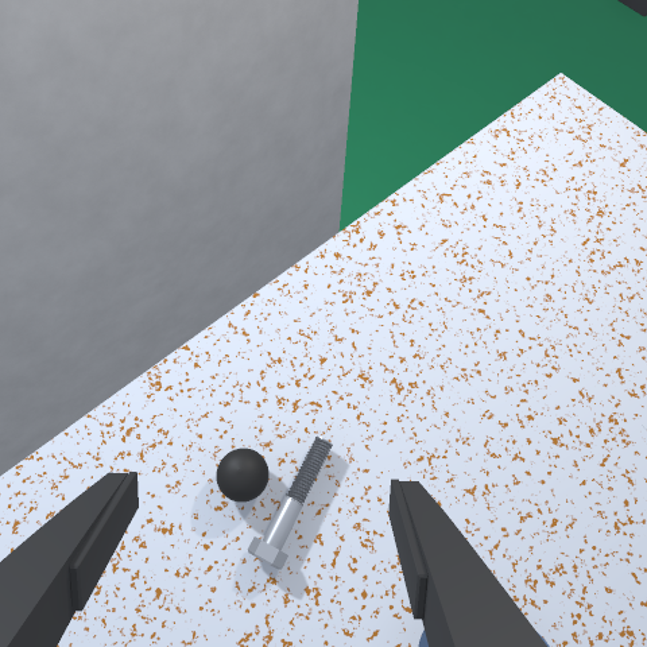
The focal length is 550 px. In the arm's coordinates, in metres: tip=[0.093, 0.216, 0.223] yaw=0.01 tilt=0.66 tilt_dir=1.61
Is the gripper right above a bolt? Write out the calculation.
Bolt: at (290, 507)
Where the gripper would land, going straight down: (293, 545)
Gap right in the picture ≈ -0.003 m
Gap up in the picture ≈ 0.025 m
Picture right, in the arm's axes = (cos(yaw), sin(yaw)) = (cos(0.01), sin(0.01)) = (1.000, 0.010)
Picture up, in the arm's axes = (-sin(yaw), cos(yaw)) = (-0.010, 1.000)
Move = gap right * picture right + gap up * picture up = -0.003 * (1.000, 0.010) + 0.025 * (-0.010, 1.000) = (-0.003, 0.025) m
New position = tip + move = (0.093, 0.216) + (-0.003, 0.025) = (0.090, 0.241) m
Length of the move = sqrt((-0.003)^2 + 0.025^2) = 0.025 m
Lined up (within 0.02 m)? 0.025 >= 0.02, so no
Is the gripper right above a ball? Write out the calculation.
Ball: at (243, 475)
Where the gripper would land, going straight down: (293, 545)
Gap right in the picture ≈ -0.038 m
Gap up in the picture ≈ 0.044 m
Picture right, in the arm's axes = (cos(yaw), sin(yaw)) = (cos(0.01), sin(0.01)) = (1.000, 0.010)
Picture up, in the arm's axes = (-sin(yaw), cos(yaw)) = (-0.010, 1.000)
Move = gap right * picture right + gap up * picture up = -0.038 * (1.000, 0.010) + 0.044 * (-0.010, 1.000) = (-0.038, 0.044) m
New position = tip + move = (0.093, 0.216) + (-0.038, 0.044) = (0.055, 0.260) m
Length of the move = sqrt((-0.038)^2 + 0.044^2) = 0.058 m
Lined up (within 0.02 m)? 0.058 >= 0.02, so no
